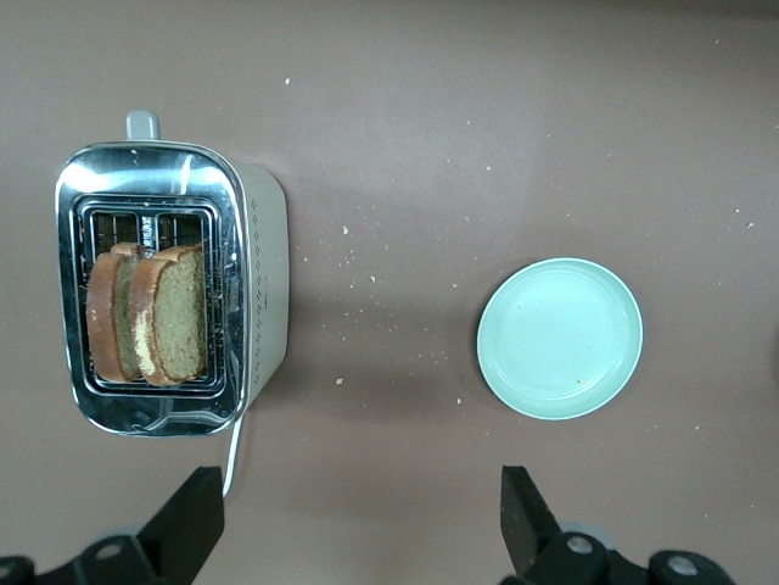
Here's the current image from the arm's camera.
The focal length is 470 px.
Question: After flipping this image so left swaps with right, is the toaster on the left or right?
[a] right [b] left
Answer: a

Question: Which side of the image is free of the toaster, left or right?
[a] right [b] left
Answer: a

